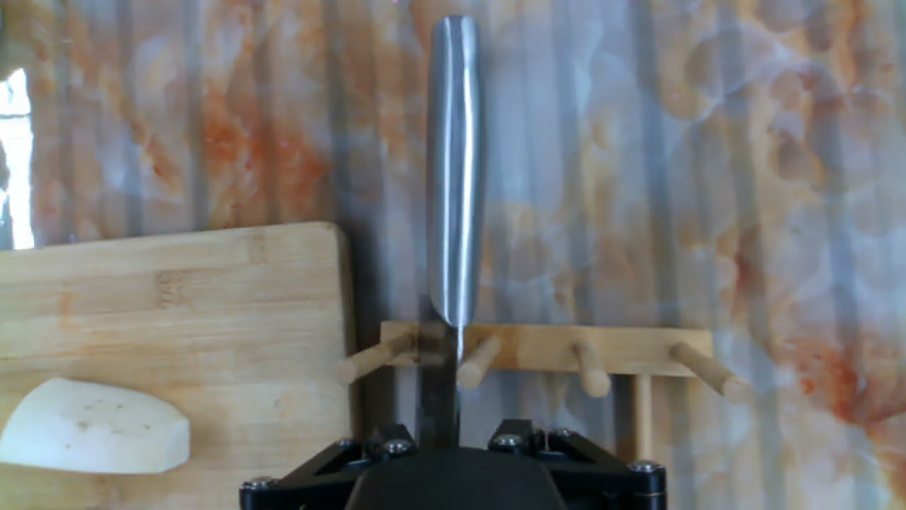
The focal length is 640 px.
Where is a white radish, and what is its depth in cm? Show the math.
Location: (92, 424)
Endpoints: (91, 472), (102, 383)
Size in the image = √((102 - 91)² + (472 - 383)²) = 90 px
Physical size ≈ 4.6 cm
Distance from the camera = focal length × physical size / size in the image = 640 × 4.6 / 90 = 32.7 cm
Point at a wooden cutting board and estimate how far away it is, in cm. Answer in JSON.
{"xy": [169, 296], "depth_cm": 33.3}
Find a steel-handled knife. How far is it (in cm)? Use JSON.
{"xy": [453, 169], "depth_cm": 23.8}
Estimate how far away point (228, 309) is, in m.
0.328
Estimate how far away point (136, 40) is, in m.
0.360
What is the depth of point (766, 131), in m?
0.310
